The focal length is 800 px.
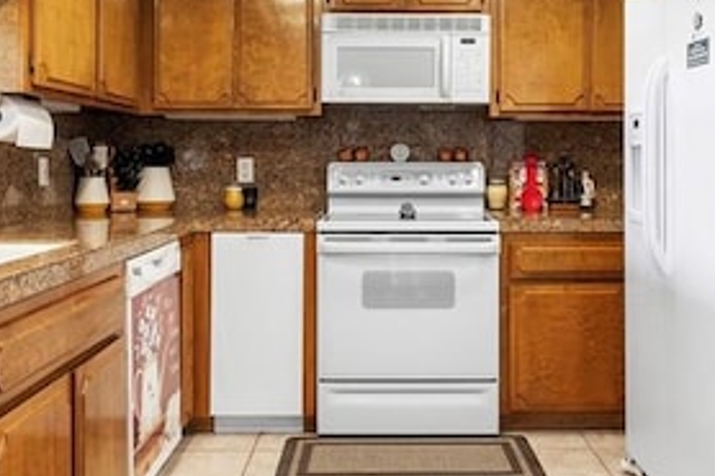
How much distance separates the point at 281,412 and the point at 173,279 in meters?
0.76

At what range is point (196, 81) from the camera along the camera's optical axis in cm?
361

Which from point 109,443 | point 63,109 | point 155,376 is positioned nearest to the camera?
point 109,443

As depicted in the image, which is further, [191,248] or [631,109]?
[191,248]

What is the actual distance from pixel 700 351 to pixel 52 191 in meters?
2.58

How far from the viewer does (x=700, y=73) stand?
2144mm

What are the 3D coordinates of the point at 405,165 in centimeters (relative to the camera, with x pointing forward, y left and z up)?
(376, -23, 35)

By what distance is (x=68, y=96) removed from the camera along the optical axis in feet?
9.37

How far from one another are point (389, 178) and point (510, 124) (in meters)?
0.70

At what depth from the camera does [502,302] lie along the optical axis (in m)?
3.37

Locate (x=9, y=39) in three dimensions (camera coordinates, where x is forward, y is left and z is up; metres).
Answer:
(2.44, 1.05, 0.61)

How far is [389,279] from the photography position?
10.9 feet

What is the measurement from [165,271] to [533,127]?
1946 millimetres

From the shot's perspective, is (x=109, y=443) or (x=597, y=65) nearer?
(x=109, y=443)

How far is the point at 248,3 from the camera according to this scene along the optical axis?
11.7 feet

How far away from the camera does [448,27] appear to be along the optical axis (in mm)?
3460

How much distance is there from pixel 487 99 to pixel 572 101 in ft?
1.33

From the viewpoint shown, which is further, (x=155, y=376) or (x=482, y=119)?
(x=482, y=119)

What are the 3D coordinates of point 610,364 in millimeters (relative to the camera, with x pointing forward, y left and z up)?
(3384, -1069, -518)

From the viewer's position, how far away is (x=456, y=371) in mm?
3350

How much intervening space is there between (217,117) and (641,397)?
2243mm

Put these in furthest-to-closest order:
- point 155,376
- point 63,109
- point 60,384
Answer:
point 63,109, point 155,376, point 60,384

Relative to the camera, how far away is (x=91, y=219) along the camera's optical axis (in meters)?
3.44
